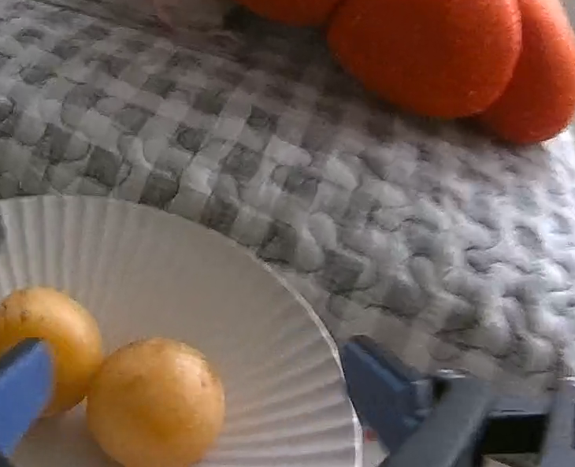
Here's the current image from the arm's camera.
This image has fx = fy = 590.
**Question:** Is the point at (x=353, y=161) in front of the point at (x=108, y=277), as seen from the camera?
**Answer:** No

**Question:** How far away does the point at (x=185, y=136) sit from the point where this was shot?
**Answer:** Approx. 28.3 cm

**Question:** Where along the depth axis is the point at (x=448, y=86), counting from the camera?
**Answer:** Approx. 31.4 cm

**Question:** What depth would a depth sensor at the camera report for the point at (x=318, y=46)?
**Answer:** Approx. 40.4 cm

